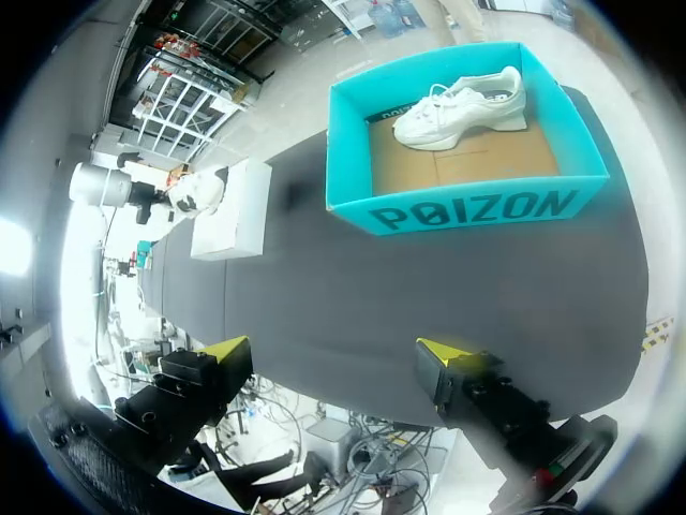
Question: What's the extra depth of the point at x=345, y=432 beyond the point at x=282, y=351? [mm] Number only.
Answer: 428

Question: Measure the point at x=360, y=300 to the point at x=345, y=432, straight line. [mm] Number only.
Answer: 1020

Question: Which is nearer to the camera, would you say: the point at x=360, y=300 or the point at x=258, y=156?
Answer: point at x=360, y=300

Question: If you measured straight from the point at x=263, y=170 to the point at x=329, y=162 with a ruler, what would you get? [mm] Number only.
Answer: 406

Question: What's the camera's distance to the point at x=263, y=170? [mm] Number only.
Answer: 648

